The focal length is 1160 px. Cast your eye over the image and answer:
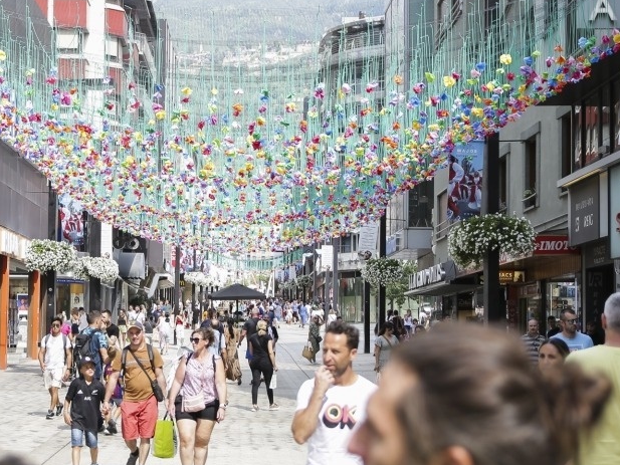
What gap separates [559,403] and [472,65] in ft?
48.9

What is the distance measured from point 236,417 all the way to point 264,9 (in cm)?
754

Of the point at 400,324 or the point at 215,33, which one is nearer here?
the point at 215,33

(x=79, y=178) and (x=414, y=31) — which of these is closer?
(x=414, y=31)

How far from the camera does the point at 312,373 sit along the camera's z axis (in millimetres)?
33931

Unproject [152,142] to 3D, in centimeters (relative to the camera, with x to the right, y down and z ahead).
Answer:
(-282, -162, 2065)

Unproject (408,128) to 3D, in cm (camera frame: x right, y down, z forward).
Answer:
(153, -164, 1854)

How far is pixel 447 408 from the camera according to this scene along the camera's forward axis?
166 cm

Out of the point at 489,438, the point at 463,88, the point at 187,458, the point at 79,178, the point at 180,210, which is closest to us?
the point at 489,438

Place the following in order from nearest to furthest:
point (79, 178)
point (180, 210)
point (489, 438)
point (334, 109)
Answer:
point (489, 438) → point (334, 109) → point (79, 178) → point (180, 210)

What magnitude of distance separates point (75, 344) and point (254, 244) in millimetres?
18526

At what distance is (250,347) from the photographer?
23528 mm

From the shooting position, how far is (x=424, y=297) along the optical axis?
6125 cm

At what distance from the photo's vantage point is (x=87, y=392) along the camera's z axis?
43.5ft

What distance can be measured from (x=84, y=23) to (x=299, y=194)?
112 feet

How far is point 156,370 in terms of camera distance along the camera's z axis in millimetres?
13226

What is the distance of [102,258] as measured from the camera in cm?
4969

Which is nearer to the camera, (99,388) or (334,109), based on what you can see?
(99,388)

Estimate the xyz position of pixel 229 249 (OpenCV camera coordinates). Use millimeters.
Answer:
(-2684, 568, 38597)

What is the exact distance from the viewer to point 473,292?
41.9 metres

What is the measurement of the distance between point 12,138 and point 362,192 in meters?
8.89

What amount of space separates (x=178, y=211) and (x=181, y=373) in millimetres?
15573

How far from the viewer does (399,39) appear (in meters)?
18.5
